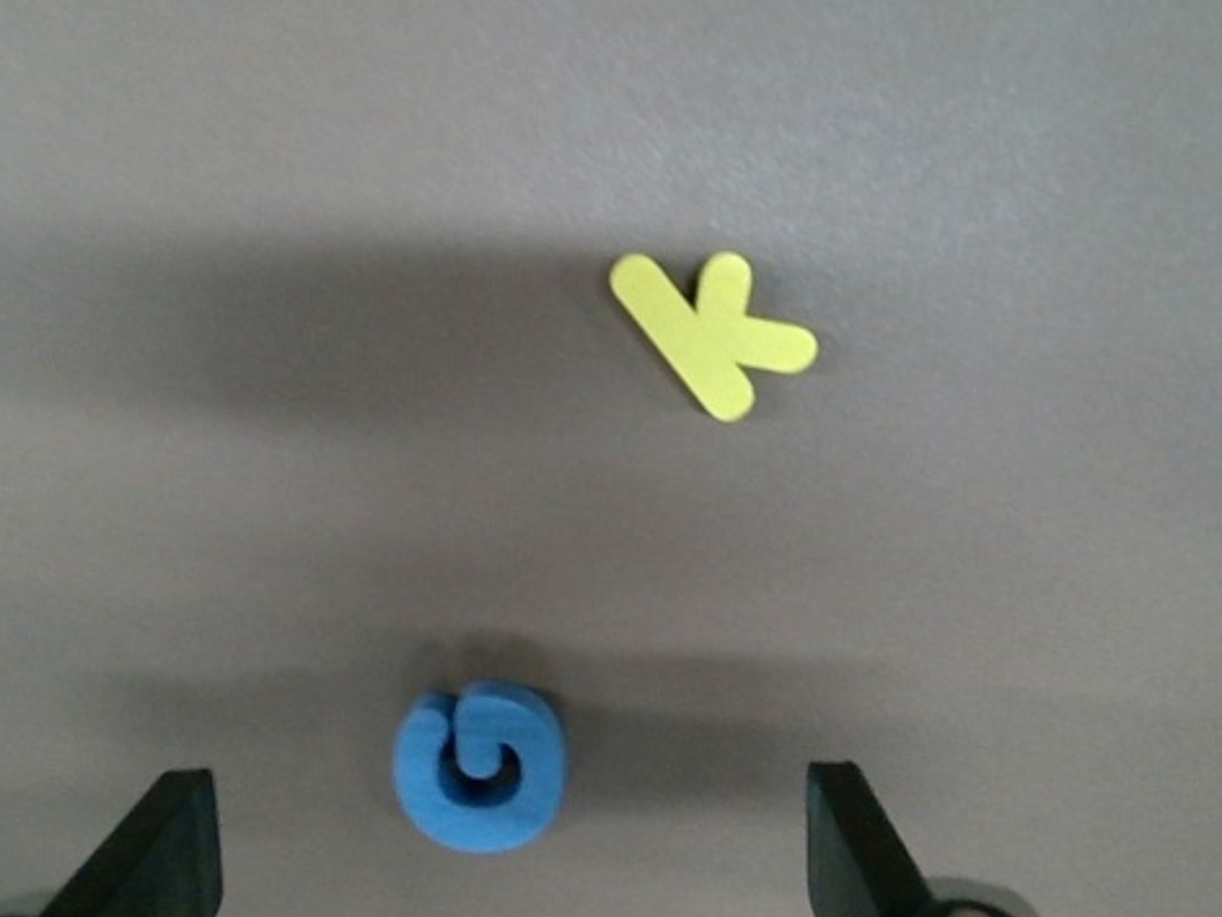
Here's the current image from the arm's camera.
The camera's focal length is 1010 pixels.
### Let's figure out how wide the blue letter seen at 480,765 is. Give it in millimeters. Just the number.
33

### How much is the distance from the yellow letter seen at 713,325 to the blue letter seen at 480,765 in millimeters? Just the number.
91

